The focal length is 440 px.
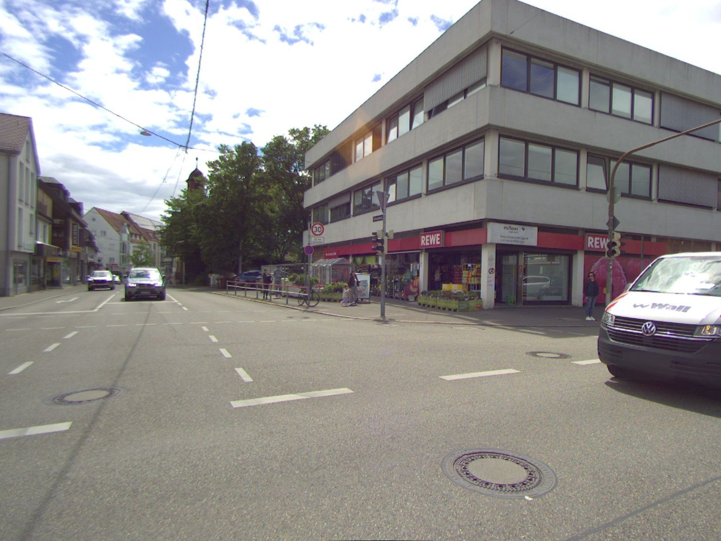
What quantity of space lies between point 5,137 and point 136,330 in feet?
78.1

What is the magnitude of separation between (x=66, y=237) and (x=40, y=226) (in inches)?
261

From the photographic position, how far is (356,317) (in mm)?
14894

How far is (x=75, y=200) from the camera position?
168 ft

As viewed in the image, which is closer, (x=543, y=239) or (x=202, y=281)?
(x=543, y=239)

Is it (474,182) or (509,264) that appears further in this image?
(509,264)

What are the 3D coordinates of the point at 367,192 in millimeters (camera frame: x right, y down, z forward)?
(542, -5596, 33388)

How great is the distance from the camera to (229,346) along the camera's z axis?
8.64m

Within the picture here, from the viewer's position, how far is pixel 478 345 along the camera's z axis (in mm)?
9269

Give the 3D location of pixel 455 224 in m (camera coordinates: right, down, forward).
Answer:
(4.41, -2.05, 20.38)

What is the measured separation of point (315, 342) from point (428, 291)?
11.3m

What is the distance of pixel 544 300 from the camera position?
20.0 m

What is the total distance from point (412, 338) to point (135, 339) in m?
5.90

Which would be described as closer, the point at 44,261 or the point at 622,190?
the point at 622,190

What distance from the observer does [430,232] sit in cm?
2146

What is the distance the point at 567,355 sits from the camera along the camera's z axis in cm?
803

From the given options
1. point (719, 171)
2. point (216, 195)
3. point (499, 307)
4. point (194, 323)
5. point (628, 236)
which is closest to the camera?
point (194, 323)

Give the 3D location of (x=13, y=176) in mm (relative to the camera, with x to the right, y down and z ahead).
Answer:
(-19910, -5228, 26667)

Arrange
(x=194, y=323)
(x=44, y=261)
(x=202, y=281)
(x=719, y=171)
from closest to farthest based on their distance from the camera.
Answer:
(x=194, y=323), (x=719, y=171), (x=44, y=261), (x=202, y=281)

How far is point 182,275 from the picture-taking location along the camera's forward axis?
190 ft

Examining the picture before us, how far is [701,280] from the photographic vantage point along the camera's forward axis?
6240mm

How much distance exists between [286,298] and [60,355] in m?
15.5

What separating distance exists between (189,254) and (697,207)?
5036 cm
